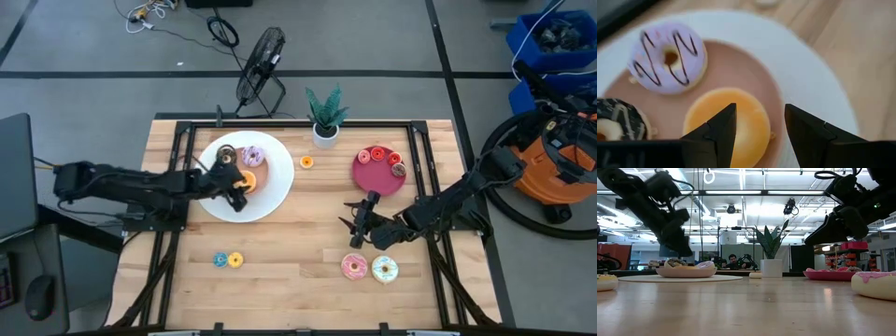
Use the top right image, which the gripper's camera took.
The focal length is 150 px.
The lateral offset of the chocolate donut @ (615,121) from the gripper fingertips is 0.132 meters left.
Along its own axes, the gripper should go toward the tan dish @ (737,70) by 0.024 meters left and 0.008 meters up.
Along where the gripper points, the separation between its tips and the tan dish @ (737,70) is 0.091 meters.
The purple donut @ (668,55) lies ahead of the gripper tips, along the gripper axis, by 0.079 meters.
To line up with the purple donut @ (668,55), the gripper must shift left.
